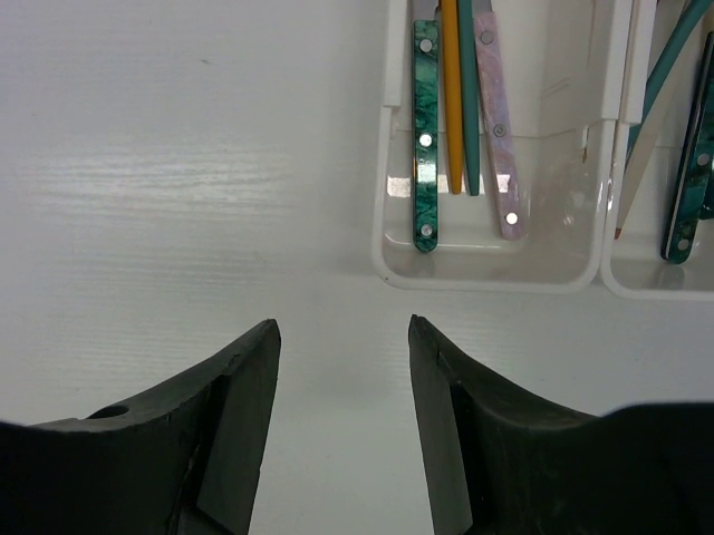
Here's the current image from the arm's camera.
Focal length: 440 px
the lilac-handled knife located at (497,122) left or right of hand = right
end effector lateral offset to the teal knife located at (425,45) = 3.9 centimetres to the right
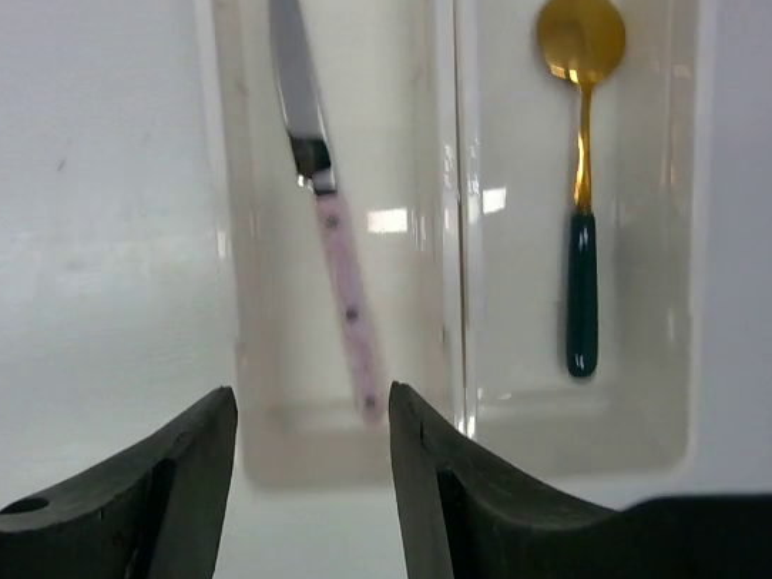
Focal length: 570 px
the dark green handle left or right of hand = right
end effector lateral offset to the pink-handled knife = 1.0 centimetres to the left
